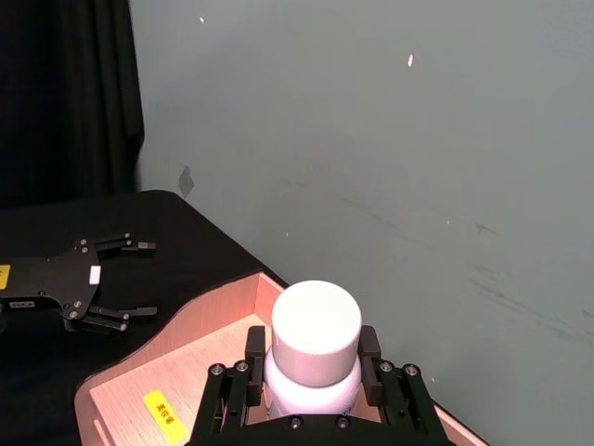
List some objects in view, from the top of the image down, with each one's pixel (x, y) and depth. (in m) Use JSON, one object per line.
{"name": "black curtain", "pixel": [71, 119], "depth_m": 0.871}
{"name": "light wooden tray", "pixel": [213, 327], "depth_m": 0.371}

